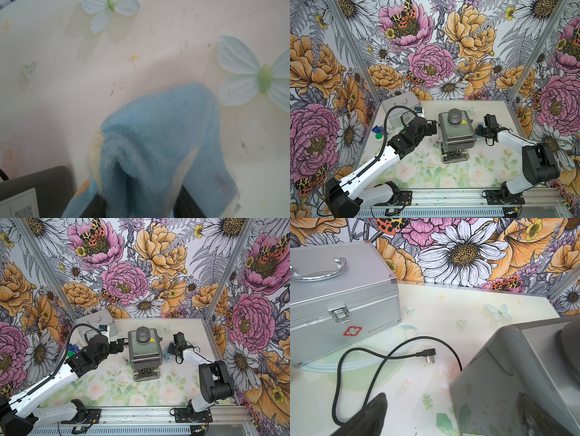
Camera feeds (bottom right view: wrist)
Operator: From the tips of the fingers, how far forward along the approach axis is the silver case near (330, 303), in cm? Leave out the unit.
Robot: 17.5
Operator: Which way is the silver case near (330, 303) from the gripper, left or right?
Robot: left
